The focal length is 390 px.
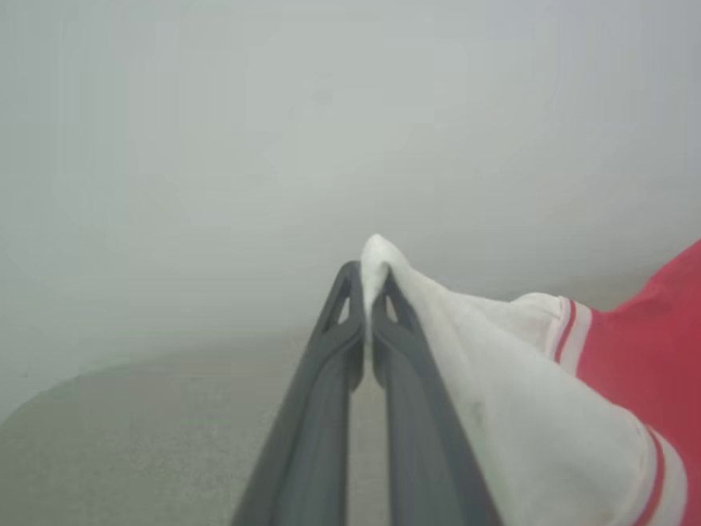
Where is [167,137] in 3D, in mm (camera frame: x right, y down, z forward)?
(-243, -169, 525)

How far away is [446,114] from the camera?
0.519 m

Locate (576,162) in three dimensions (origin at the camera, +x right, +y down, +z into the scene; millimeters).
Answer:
(345, -153, 551)

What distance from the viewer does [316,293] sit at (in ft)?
2.066

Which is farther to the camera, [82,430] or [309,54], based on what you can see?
[309,54]

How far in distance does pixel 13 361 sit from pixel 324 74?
0.691 meters

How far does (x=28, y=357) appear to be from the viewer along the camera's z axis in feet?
2.197

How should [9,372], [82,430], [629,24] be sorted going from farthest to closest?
[9,372], [629,24], [82,430]

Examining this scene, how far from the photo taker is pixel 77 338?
25.85 inches

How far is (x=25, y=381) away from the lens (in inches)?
27.19

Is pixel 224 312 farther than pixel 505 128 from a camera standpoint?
Yes

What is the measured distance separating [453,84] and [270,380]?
1.419ft

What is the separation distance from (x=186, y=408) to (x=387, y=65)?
45.4 centimetres

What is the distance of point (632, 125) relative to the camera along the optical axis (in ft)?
1.731

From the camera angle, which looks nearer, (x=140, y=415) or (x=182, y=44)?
(x=140, y=415)

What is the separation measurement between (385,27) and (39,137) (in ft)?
1.568

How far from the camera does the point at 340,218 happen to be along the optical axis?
579 millimetres

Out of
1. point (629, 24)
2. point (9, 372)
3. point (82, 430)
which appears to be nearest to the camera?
point (82, 430)

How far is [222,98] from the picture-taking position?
0.506 meters

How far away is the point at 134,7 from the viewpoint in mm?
460

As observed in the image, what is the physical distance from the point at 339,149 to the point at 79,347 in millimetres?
536

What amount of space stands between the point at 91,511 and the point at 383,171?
1.535ft

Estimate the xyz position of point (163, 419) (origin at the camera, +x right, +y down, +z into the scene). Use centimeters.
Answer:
(-15.9, 13.3, 34.7)
